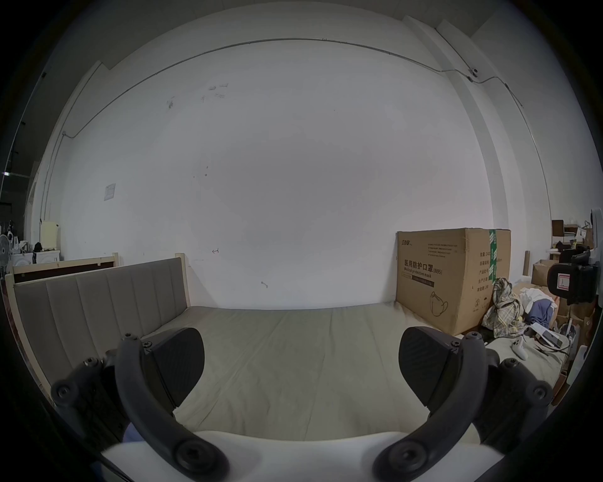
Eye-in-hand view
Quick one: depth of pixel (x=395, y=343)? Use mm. 619
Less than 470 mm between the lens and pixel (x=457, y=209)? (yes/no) no
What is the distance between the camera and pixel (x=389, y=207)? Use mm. 1149
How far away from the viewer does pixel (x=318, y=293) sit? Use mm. 1145
